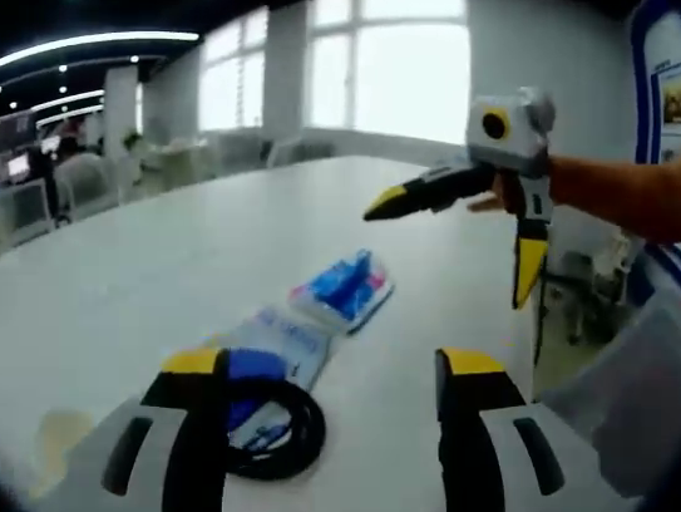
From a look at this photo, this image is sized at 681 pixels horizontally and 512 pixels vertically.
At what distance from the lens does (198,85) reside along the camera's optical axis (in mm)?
3251

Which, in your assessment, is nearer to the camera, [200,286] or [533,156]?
[533,156]

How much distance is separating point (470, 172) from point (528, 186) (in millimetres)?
65

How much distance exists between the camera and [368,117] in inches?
89.39

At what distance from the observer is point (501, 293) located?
40.8cm

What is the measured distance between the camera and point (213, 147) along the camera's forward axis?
2251mm

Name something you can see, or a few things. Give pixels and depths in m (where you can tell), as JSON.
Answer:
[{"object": "white table", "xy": [105, 284], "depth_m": 0.340}, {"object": "blue disc", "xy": [277, 349], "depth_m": 0.282}, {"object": "blue packet", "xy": [344, 289], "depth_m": 0.365}, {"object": "coiled black cable", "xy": [280, 431]}]

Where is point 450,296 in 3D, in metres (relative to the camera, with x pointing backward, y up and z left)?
(-0.400, -0.067, -0.178)

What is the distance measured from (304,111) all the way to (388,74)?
1.019 metres

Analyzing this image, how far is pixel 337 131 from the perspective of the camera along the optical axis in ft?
8.092

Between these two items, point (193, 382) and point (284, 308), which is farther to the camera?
point (284, 308)

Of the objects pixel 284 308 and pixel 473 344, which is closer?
pixel 473 344

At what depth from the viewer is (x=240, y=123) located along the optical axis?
3106 mm

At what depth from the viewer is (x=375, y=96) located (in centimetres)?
214.4

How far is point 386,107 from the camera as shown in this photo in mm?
2142

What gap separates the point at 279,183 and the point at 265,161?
1.696 m

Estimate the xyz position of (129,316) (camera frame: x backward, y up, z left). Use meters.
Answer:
(-0.290, -0.095, 0.304)

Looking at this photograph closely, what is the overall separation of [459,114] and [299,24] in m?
2.072
